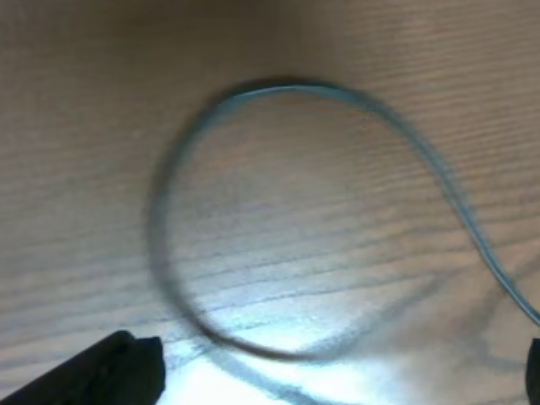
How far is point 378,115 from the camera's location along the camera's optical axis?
242mm

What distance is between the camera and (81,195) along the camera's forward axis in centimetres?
22.7

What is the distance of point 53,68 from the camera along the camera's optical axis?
22.3 cm

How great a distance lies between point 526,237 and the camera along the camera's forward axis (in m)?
0.255

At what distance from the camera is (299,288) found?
0.792 ft

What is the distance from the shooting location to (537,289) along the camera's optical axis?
258mm

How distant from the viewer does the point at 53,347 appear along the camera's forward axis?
229mm

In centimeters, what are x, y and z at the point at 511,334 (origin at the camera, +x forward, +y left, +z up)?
(25.7, -13.0, -7.2)

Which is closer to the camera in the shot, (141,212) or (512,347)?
(141,212)

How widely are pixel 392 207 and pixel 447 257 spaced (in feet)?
0.133

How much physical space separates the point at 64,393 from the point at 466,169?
0.220 m

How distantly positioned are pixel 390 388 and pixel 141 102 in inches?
7.13

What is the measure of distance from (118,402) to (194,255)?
0.143 metres

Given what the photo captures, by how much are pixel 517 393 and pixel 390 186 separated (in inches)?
5.35

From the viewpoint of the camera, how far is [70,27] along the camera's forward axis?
22.3 cm

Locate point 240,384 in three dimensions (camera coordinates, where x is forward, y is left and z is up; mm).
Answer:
(240, 12, -84)

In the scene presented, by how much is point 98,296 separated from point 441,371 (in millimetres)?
170

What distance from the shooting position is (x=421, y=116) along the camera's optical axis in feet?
0.802

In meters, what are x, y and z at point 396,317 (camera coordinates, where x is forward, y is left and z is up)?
(0.248, -0.064, -0.058)

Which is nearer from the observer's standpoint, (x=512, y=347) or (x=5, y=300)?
(x=5, y=300)
